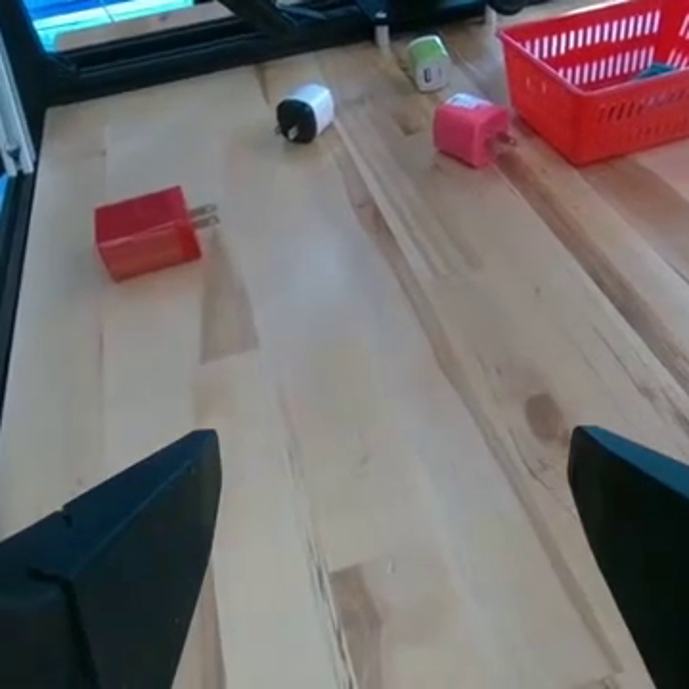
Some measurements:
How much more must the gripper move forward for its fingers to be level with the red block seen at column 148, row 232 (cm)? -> 26.5cm
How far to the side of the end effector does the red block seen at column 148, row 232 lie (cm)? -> left 12.9cm
